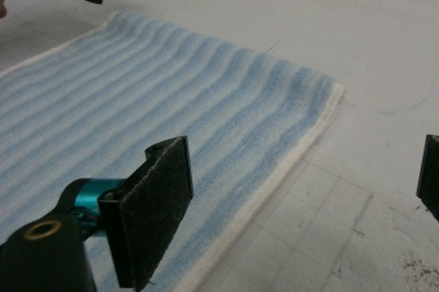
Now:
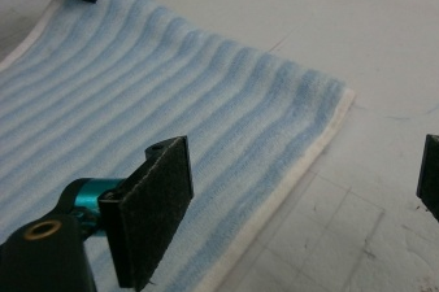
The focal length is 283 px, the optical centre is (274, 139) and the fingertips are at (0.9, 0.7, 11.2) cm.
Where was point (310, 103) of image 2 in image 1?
[303, 97]
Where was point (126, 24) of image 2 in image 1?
[130, 31]
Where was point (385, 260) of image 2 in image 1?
[373, 237]
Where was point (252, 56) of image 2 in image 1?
[249, 56]
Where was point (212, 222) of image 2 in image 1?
[212, 203]
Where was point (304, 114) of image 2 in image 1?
[297, 108]
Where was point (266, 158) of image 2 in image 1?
[263, 147]
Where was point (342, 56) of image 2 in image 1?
[332, 56]
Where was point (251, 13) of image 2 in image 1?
[248, 18]
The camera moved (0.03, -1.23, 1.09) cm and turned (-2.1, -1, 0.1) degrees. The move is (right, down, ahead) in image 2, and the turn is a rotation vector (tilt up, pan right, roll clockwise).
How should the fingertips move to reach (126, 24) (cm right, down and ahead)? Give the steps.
Match in image 1: (130, 31)
Lens distortion: small
Corrected for the turn = (130, 31) rotated by (2.1, 1, -0.1) degrees = (134, 20)
Parallax in x = 134 - 126 = 8 px, too small to triangulate
Depth by eye: about 25.0 cm
Right of the camera: about -13.2 cm
Down from the camera: about -10.3 cm
Offset = (right, down, depth) - fingertips = (-13.2, -10.3, 25.0) - (0.9, 0.7, 11.2) = (-14.1, -11.0, 13.8) cm
Would the fingertips close on that exact spot? no
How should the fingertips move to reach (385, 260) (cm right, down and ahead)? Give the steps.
Match in image 1: (373, 237)
Lens distortion: small
Corrected for the turn = (373, 237) rotated by (2.1, 1, -0.1) degrees = (378, 226)
Parallax in y = 226 - 260 = -34 px
Pixels from centre = 226 - 139 = 87 px
Depth = (focal length * move down - pixels from centre * move ahead) / parallax = (283 * (-1.23) - 87 * 1.09) / (-34) = (-348.09 - 94.83) / (-34) = -442.92 / (-34) = 13.0 cm
Right of the camera = (x - centre x) * depth / focal length = (385 - 274) * 13.0 / 283 = 5.1 cm
Down from the camera = (y - centre y) * depth / focal length = (260 - 139) * 13.0 / 283 = 5.6 cm
Offset = (right, down, depth) - fingertips = (5.1, 5.6, 13.0) - (0.9, 0.7, 11.2) = (4.2, 4.9, 1.8) cm
Would the fingertips close on that exact spot? no
